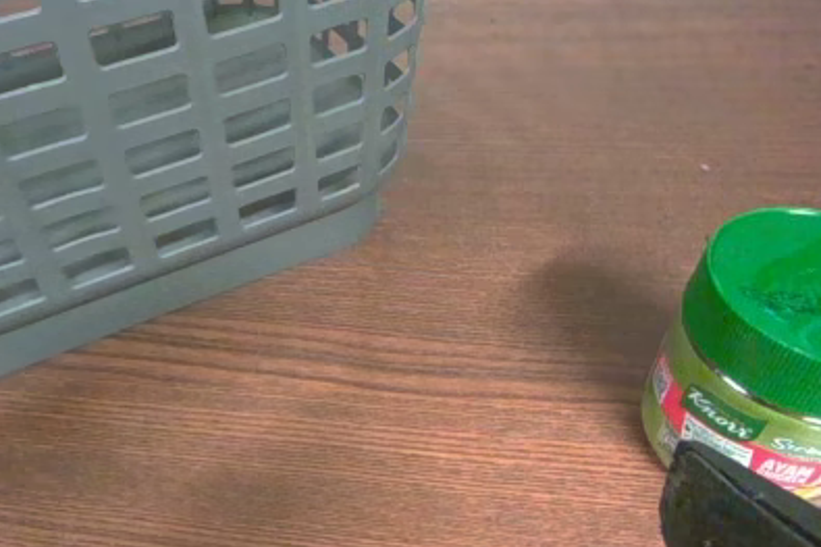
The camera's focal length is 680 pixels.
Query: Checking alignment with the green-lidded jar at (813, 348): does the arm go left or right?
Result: Right.
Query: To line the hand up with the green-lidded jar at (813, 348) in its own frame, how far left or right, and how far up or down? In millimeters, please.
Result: Right: 132 millimeters, down: 32 millimeters.
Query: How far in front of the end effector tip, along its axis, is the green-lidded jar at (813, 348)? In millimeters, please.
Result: 78 millimeters.
